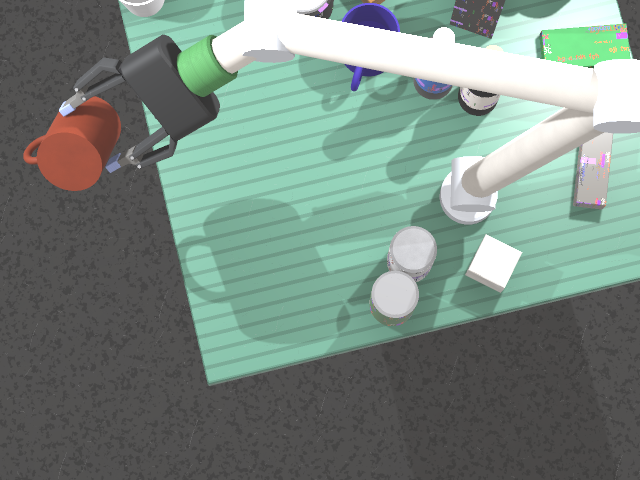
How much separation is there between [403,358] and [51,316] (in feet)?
2.157

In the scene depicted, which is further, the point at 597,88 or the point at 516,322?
the point at 516,322

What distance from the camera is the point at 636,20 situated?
3.194 metres

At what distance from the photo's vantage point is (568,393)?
121.56 inches

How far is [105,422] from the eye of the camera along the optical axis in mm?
3083

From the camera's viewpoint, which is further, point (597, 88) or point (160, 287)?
point (160, 287)

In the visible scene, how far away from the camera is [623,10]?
10.488 feet

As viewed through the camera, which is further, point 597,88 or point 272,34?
point 272,34

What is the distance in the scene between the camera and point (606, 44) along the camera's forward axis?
8.106ft

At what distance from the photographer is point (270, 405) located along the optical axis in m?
3.087

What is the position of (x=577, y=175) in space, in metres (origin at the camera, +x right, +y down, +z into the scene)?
(0.377, -0.094, 2.454)

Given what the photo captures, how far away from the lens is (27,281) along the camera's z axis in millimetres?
3123

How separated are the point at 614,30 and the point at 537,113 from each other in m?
0.166

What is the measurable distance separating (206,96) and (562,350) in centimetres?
123.4

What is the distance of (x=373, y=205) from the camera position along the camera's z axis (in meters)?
2.465

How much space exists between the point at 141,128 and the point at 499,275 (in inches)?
39.81

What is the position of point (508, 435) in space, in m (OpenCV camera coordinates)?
(0.346, 0.359, 3.076)
